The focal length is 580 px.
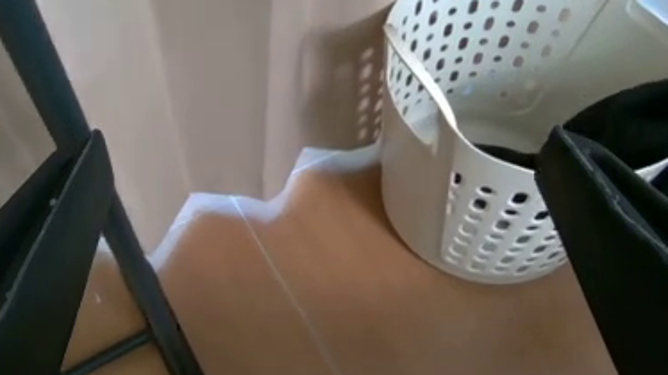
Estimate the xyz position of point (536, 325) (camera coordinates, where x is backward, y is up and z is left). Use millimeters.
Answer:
(-871, -198, -288)

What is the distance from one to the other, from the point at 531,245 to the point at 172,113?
1.608 feet

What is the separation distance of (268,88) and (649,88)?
1.474 feet

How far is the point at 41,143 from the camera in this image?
687mm

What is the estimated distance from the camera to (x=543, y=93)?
0.987m

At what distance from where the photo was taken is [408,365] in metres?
0.825

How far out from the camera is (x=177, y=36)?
0.658 m

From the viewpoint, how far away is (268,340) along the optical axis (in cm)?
83.2

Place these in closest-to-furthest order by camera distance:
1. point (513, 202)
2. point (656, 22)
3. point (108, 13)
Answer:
1. point (108, 13)
2. point (513, 202)
3. point (656, 22)

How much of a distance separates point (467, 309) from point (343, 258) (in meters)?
0.195

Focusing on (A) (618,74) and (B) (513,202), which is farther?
(A) (618,74)

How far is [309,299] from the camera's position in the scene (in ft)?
2.858

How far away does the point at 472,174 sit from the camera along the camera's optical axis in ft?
2.098

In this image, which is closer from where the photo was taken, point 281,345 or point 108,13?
point 108,13

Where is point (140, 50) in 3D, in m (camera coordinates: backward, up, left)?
(-0.640, 0.154, 0.218)

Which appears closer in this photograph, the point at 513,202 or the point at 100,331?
the point at 513,202

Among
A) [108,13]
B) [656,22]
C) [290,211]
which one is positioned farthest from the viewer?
[290,211]

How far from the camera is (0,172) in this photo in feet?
2.192

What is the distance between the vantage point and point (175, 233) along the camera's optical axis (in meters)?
0.916

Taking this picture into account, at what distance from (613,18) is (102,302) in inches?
32.99

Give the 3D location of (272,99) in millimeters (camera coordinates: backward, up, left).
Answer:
(-736, 112, 79)

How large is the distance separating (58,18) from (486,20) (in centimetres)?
63.2

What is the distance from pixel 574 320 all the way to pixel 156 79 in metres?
0.672
